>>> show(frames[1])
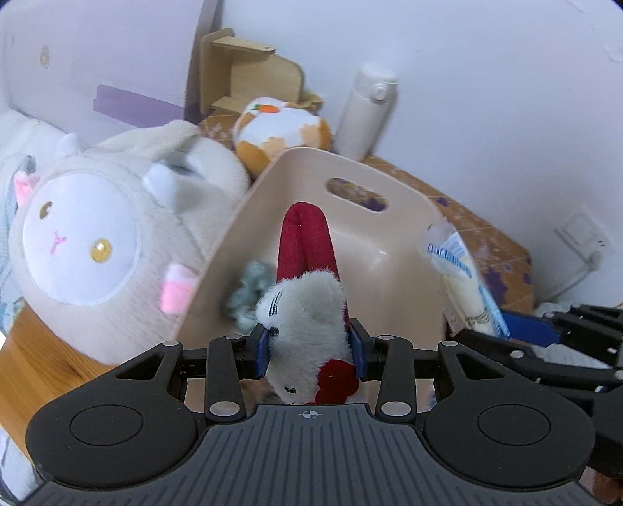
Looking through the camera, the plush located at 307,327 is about 12.1 centimetres away.
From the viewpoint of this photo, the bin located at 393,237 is 37.9 centimetres away.
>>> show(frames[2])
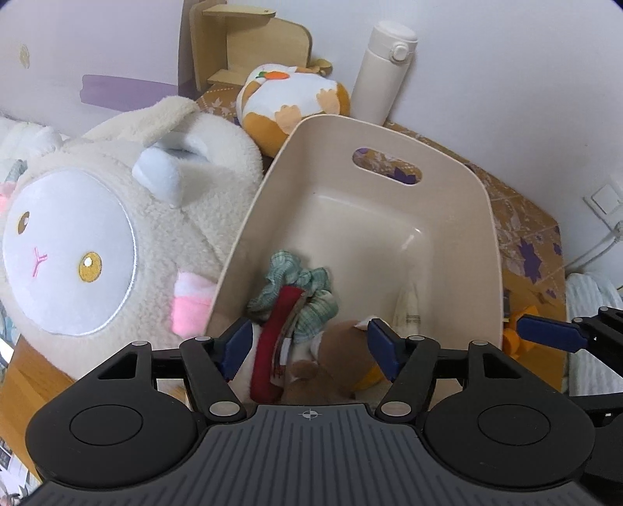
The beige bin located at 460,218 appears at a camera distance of 28.8 centimetres.
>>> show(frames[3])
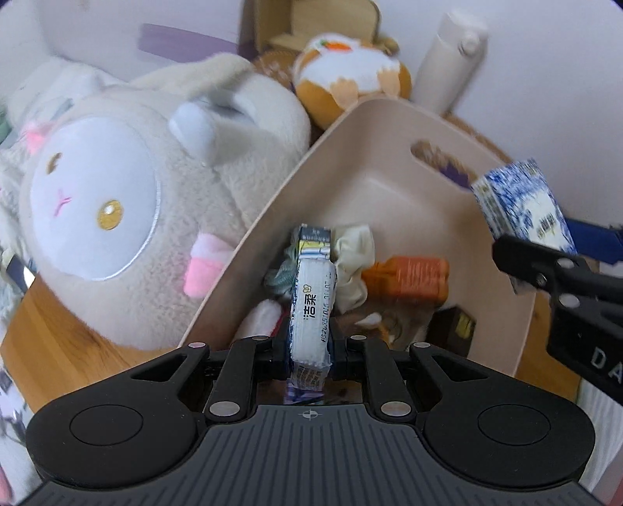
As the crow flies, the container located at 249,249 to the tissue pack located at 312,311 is 8.5 centimetres.
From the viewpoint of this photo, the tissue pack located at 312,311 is 10.9 centimetres away.
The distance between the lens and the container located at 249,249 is 18.0 centimetres.
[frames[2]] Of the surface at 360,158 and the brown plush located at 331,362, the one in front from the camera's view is the brown plush located at 331,362.
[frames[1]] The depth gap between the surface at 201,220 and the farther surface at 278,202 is 9.4 centimetres.
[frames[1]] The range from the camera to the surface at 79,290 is 17.7 centimetres.
